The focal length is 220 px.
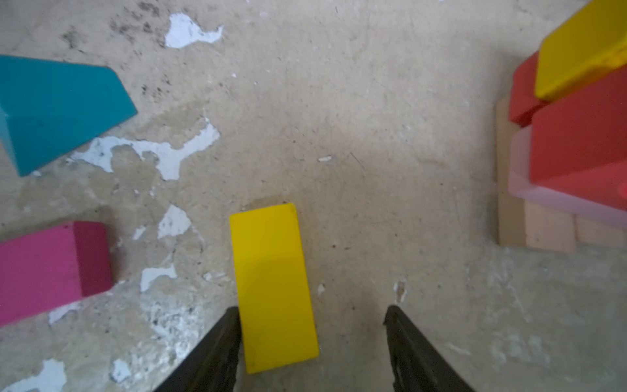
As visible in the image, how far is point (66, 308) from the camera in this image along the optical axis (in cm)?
9.5

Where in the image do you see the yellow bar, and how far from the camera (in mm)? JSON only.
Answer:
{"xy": [273, 285], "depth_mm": 89}

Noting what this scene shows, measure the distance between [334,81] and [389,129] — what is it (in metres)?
0.039

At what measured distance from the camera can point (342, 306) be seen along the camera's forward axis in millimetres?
103

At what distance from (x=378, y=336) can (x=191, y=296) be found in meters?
0.087

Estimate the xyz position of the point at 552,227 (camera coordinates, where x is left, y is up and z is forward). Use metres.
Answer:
(-0.109, -0.014, 0.100)

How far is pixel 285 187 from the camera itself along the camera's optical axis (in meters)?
0.111

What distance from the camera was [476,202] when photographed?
0.116 m

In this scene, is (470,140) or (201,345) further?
(470,140)

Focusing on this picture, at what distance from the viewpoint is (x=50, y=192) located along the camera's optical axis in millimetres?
103

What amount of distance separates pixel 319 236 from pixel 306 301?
0.029 m

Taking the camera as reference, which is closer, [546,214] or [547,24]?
[546,214]

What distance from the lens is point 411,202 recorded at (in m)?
0.114

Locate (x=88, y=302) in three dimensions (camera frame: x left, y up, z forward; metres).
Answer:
(0.098, -0.044, 0.096)

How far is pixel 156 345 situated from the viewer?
0.095 meters

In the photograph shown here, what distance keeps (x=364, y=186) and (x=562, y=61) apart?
88mm

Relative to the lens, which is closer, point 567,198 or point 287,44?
point 567,198

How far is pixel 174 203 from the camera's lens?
0.106 metres
